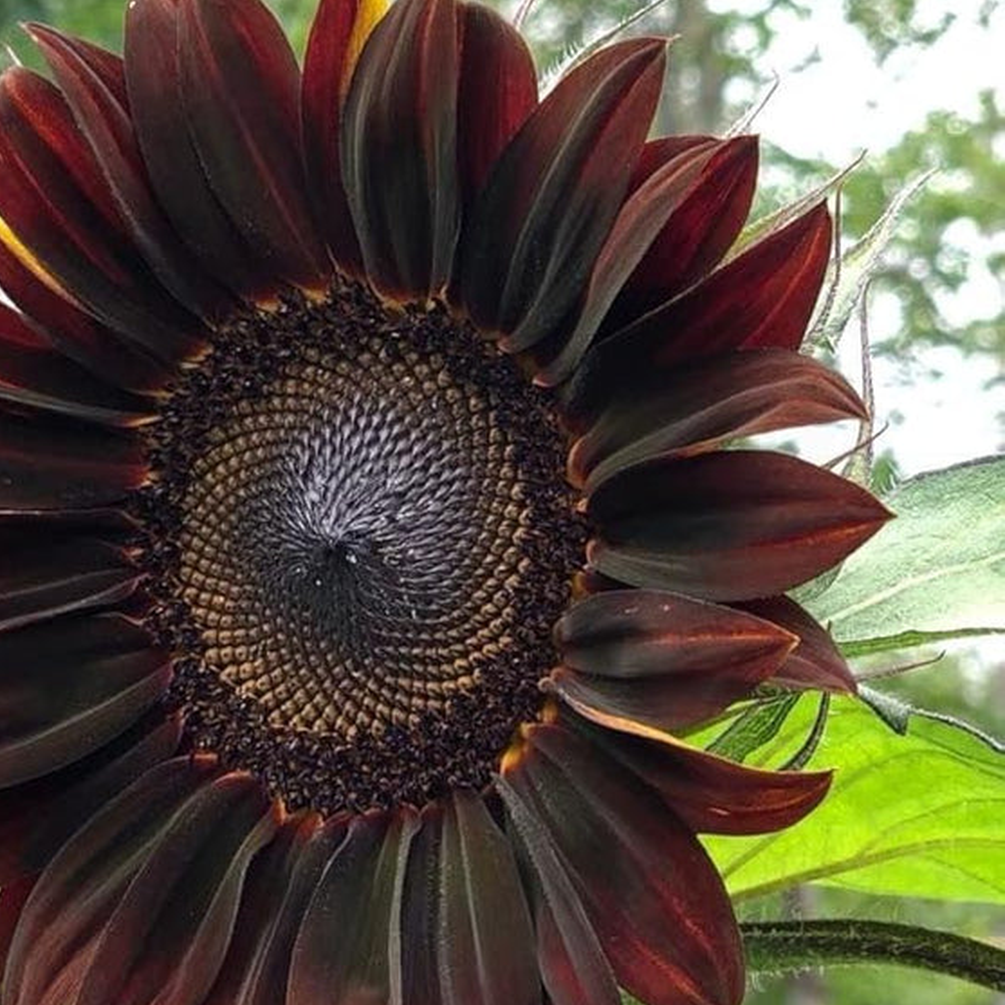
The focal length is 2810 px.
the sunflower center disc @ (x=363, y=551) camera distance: 428 millimetres.
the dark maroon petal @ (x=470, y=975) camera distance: 384 millimetres.
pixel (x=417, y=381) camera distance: 437 millimetres.
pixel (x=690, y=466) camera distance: 379 millimetres.
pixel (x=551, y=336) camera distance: 406 millimetres.
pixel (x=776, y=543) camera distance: 364 millimetres.
